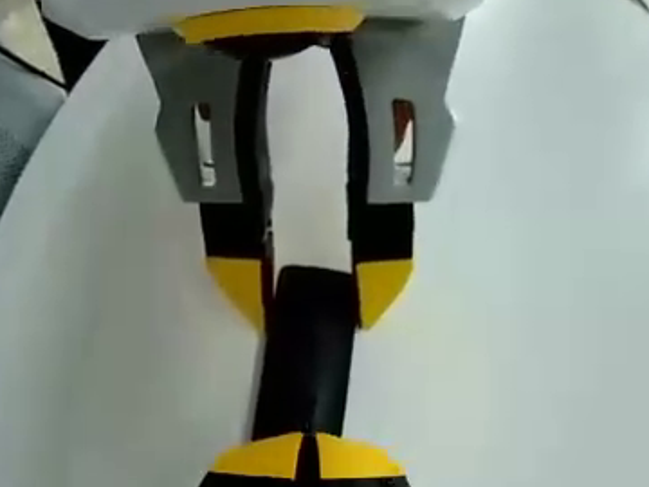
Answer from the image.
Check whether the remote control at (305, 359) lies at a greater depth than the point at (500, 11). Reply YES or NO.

NO

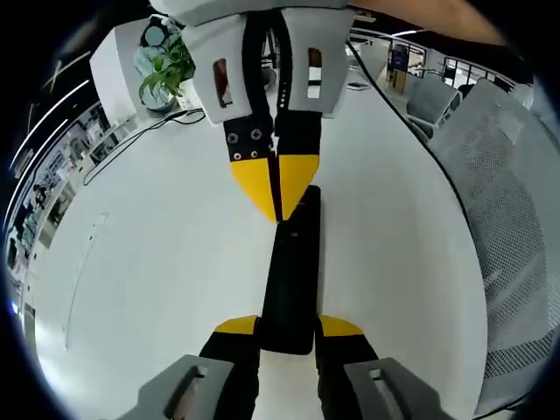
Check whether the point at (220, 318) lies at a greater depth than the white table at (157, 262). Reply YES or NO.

NO

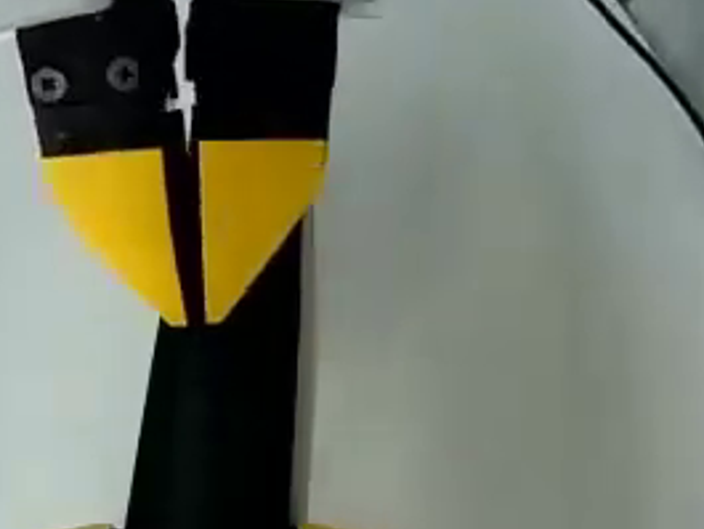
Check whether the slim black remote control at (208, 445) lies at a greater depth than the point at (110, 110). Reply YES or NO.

YES

